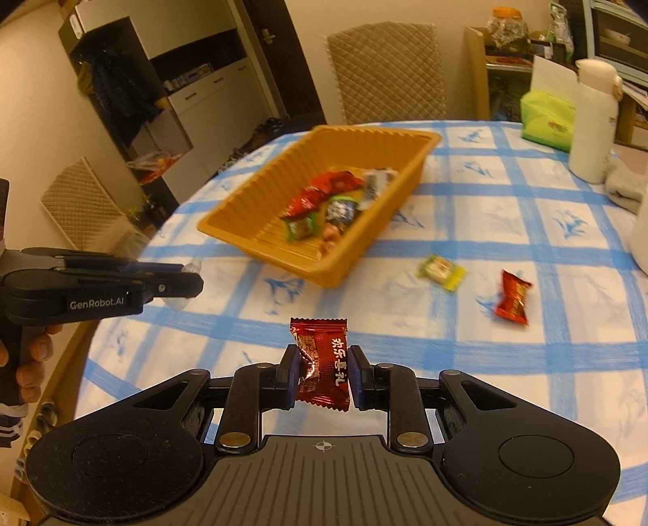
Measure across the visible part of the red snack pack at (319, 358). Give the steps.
True span ≈ 4.3 cm
Edge pixels: (318, 320), (321, 406)
Span in pixels = √((321 − 318)² + (406 − 320)²) = 86 px
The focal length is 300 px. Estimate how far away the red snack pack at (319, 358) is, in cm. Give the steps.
Depth = focal length × true span ÷ span in pixels = 300 × 4.3 ÷ 86 = 15.0 cm
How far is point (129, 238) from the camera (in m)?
1.468
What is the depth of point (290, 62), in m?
2.511
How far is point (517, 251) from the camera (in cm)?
27.4
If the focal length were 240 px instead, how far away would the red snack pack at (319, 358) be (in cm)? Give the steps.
Depth = focal length × true span ÷ span in pixels = 240 × 4.3 ÷ 86 = 12.0 cm
